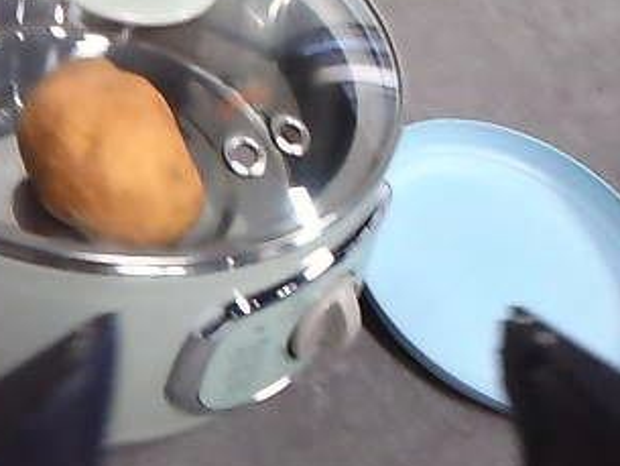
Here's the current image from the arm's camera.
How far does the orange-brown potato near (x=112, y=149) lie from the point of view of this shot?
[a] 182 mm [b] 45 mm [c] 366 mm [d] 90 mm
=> [c] 366 mm
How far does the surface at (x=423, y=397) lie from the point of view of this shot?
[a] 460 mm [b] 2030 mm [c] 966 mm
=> [a] 460 mm
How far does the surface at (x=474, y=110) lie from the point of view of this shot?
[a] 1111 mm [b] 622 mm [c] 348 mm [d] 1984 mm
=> [b] 622 mm
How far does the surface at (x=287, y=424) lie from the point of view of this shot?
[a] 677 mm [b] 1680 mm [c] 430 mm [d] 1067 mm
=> [c] 430 mm
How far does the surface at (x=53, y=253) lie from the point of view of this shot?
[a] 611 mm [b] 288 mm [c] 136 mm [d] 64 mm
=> [b] 288 mm
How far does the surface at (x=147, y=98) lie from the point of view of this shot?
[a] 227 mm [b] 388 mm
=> [b] 388 mm
